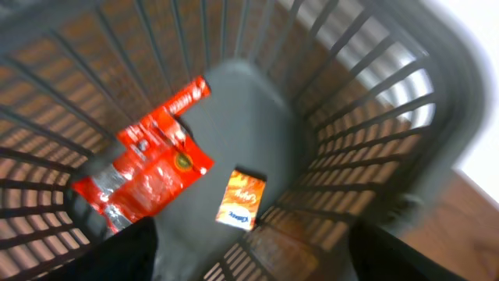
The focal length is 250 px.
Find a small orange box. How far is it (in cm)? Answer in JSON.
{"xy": [242, 198], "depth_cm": 35.9}
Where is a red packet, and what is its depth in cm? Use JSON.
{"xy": [148, 168], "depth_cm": 35.3}
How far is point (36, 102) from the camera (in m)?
0.223
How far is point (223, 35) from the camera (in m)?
0.367
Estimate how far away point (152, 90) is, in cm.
34.1
